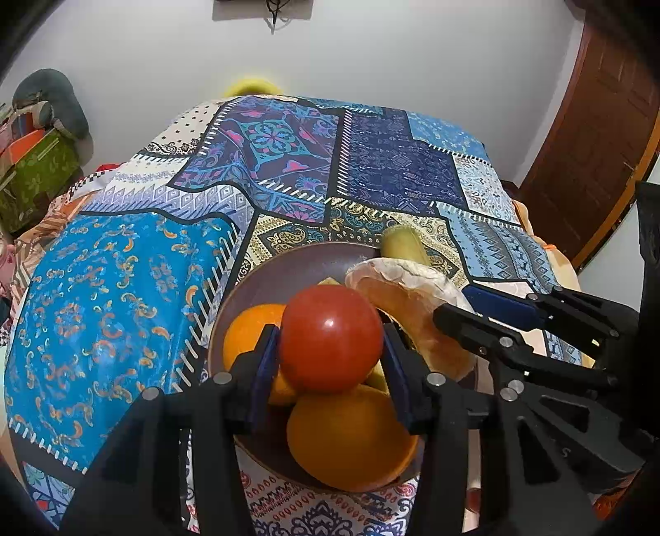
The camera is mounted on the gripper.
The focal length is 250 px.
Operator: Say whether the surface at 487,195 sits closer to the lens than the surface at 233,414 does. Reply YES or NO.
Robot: NO.
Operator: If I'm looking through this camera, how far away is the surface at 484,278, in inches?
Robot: Approximately 10.0 in.
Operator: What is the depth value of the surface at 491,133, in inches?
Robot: Approximately 51.4 in.
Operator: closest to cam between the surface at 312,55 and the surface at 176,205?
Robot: The surface at 176,205.
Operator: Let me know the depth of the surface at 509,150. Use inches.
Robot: Approximately 57.3 in.
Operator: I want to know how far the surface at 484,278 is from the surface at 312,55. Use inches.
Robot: Approximately 44.1 in.
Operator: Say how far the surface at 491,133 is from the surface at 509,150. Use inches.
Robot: Approximately 12.3 in.
